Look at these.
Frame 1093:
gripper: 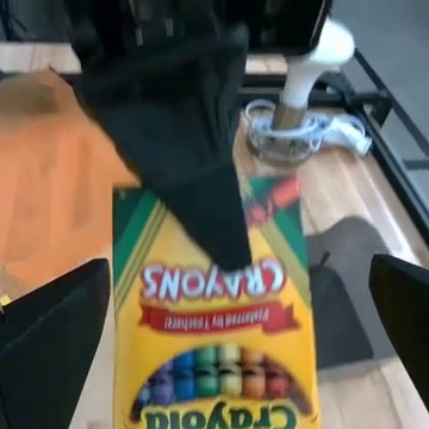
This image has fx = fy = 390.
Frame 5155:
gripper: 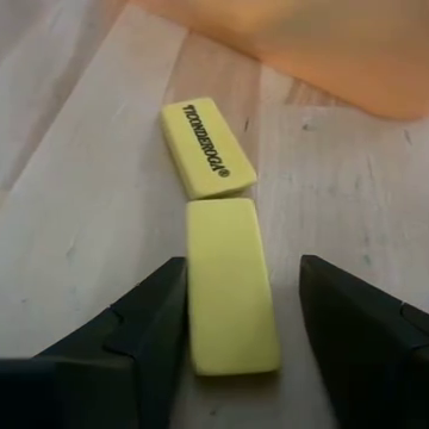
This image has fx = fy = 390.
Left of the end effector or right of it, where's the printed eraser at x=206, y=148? left
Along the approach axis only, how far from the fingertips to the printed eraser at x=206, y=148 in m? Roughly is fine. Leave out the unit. 0.04
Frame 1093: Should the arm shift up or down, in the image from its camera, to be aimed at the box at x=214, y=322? down
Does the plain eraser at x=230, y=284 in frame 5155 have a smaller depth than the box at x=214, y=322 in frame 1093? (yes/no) Yes.
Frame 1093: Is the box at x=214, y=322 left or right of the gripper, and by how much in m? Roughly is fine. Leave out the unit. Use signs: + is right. -0.01
